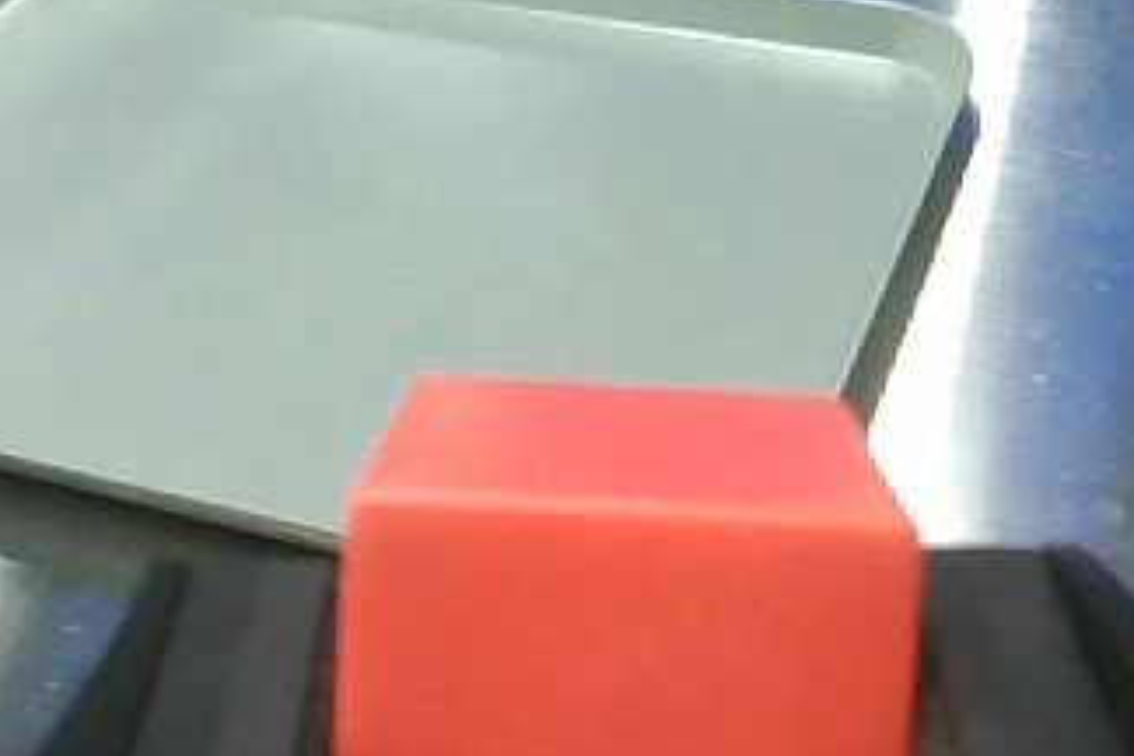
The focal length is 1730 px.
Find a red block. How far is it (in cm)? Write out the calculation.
Pixel: (624, 715)
Edges: (335, 707), (912, 735)
Size in the image = sqrt((912 - 335)^2 + (735 - 707)^2) = 578 px
Actual size ≈ 3.4 cm
Distance from the camera = focal length * actual size / size in the image = 1730 * 3.4 / 578 = 10.2 cm
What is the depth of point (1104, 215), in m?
0.475
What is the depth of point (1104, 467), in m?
0.407
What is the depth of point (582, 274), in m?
0.468
